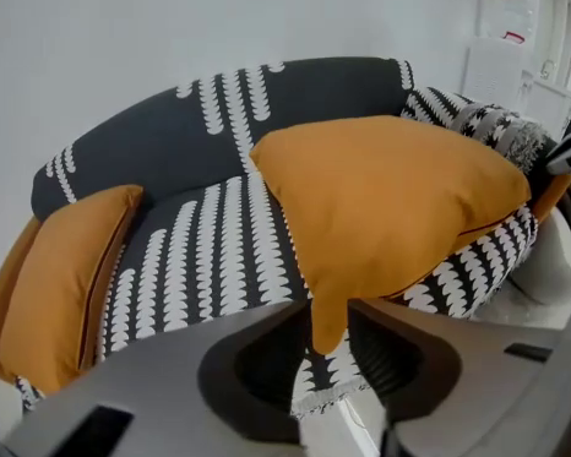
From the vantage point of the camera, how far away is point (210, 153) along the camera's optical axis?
0.472 metres

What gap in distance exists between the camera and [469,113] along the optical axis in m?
0.289

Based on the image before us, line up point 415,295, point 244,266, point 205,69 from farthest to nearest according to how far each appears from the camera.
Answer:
point 205,69
point 244,266
point 415,295

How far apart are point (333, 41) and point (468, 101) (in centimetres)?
45.1

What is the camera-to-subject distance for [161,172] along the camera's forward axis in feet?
1.537

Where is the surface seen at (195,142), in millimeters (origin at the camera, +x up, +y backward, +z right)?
(224, -447, -247)

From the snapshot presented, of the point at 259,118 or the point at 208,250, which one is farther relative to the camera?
the point at 259,118

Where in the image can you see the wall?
(218, 0)

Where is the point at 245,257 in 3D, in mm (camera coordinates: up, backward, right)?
(-54, -335, -72)

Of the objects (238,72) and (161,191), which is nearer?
(238,72)

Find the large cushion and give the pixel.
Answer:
[391, 206]

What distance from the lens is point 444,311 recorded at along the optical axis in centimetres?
20.6

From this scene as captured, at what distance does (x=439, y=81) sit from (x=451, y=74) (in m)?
0.103

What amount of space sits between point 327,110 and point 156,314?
0.626 meters

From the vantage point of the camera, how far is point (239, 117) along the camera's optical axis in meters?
0.434

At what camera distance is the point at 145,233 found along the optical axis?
16.87 inches

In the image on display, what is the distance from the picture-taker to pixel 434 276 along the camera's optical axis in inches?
9.01

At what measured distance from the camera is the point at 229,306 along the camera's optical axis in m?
0.282

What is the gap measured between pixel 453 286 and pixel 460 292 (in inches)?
0.65
